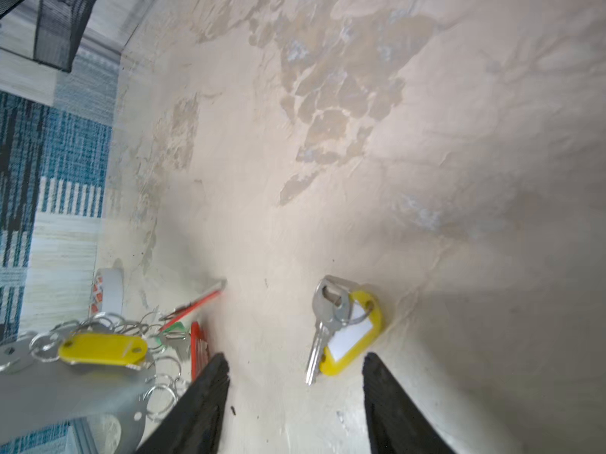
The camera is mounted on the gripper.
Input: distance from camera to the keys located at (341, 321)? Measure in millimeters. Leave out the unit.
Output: 128
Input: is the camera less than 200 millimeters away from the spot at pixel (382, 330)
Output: yep
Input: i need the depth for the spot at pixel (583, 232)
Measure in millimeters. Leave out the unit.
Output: 81
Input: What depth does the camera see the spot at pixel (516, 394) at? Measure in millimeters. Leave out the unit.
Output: 87
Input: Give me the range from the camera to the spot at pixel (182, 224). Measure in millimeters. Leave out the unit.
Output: 265
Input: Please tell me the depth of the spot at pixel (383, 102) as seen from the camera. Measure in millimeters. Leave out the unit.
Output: 127
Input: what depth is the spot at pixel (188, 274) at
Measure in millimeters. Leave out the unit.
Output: 247
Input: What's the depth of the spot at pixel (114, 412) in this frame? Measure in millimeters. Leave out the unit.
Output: 173
